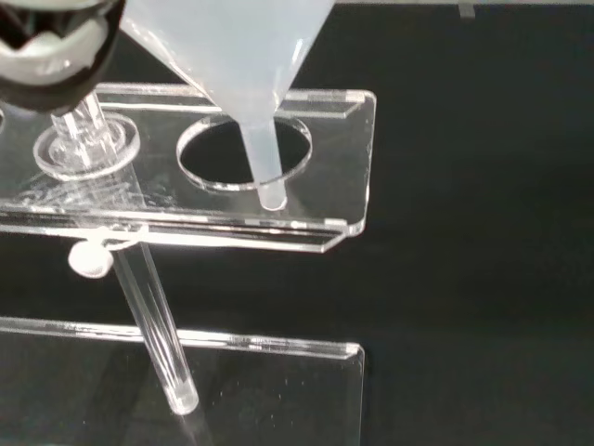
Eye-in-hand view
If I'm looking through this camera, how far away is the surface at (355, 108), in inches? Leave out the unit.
8.2

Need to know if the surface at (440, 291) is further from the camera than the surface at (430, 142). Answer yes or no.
no

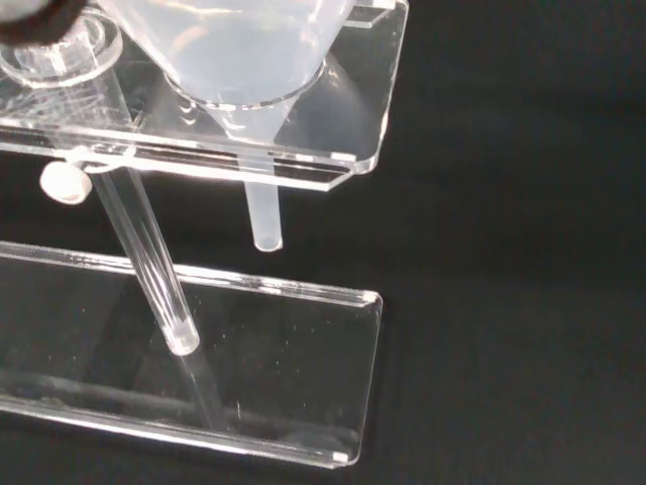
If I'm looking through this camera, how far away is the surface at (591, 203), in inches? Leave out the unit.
15.3

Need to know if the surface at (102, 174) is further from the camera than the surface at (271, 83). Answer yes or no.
yes

